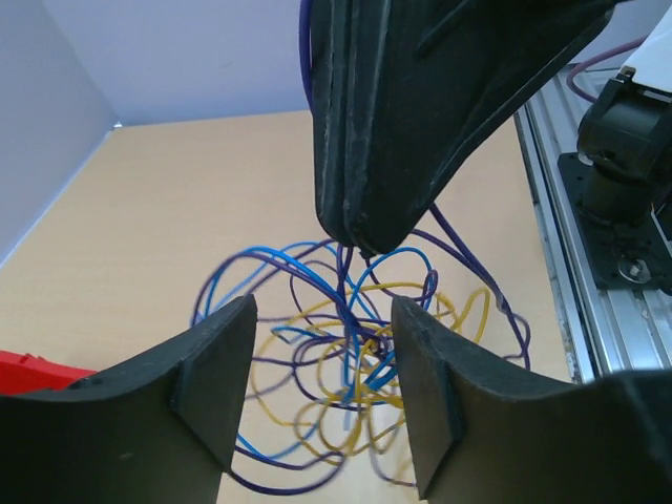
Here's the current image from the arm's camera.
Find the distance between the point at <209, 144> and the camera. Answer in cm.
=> Looks like 68.5 cm.
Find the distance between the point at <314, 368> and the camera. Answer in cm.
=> Looks like 39.2 cm.
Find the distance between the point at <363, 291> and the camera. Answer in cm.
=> Looks like 43.6 cm.
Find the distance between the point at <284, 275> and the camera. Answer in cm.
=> Looks like 47.2 cm.
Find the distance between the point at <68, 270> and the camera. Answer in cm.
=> Looks like 54.2 cm.
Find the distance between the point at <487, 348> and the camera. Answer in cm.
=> Looks like 37.3 cm.
